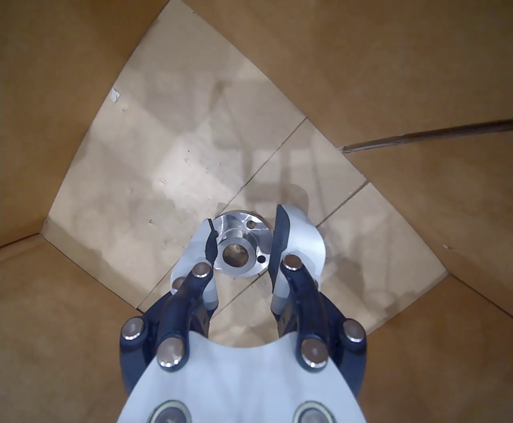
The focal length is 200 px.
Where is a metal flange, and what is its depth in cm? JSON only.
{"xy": [237, 251], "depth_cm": 14.8}
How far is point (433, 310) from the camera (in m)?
0.149
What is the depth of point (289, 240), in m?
0.098
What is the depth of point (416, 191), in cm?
9.7
